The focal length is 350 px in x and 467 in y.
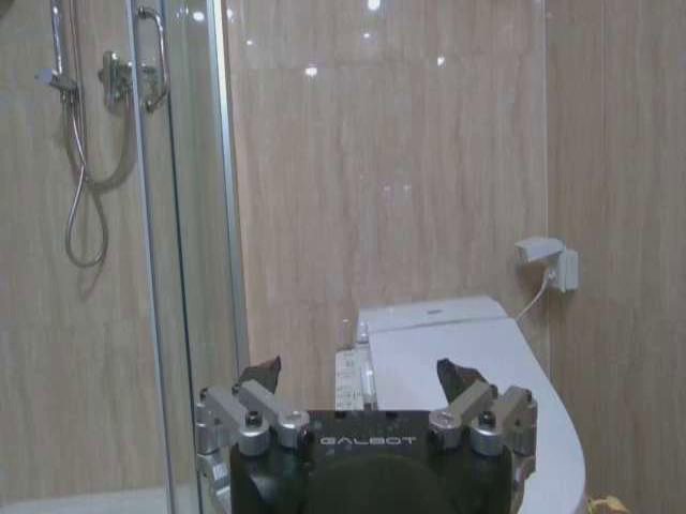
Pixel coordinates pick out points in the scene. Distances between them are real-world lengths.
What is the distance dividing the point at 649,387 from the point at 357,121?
2.998 feet

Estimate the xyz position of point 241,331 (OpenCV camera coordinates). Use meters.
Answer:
(-0.324, 0.164, 1.100)

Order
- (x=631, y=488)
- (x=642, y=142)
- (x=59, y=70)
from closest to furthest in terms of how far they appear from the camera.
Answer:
(x=642, y=142) < (x=631, y=488) < (x=59, y=70)

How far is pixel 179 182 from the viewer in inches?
29.72

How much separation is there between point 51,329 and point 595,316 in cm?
160.9

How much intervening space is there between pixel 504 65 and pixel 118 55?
3.979 ft

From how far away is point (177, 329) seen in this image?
2.443ft

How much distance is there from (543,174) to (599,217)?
0.247 metres

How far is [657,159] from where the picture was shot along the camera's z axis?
0.730m

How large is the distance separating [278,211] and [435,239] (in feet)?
1.674

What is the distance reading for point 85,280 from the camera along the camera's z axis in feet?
3.543

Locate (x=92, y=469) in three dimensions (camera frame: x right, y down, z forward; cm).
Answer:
(-78.8, 48.8, 108.6)

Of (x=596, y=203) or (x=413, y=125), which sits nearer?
(x=596, y=203)

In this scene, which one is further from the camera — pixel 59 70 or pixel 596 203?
pixel 59 70

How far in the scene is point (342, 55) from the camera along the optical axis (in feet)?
3.605

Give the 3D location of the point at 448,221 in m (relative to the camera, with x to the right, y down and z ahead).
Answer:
(0.337, -0.101, 1.116)

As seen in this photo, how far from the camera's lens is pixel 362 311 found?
1.013 meters

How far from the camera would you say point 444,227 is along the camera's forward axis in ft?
3.664

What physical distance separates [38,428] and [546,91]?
1786 millimetres

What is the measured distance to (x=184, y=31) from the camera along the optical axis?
0.826 meters

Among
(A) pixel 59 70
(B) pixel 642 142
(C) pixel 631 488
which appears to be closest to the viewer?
(B) pixel 642 142

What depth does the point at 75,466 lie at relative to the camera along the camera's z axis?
1084 millimetres
